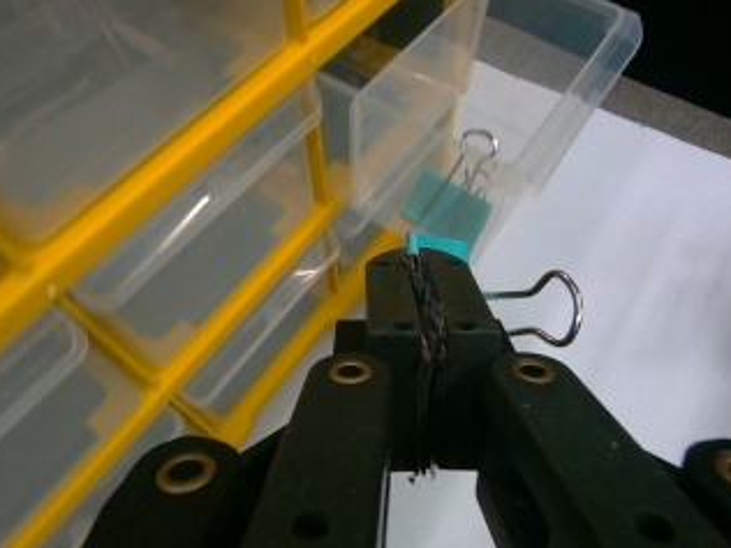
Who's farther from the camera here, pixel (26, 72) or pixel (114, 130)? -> pixel (114, 130)
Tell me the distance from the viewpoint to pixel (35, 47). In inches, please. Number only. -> 4.7
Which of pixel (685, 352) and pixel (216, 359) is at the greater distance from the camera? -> pixel (685, 352)
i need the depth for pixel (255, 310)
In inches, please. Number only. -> 9.9
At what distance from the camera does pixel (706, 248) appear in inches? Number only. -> 15.6
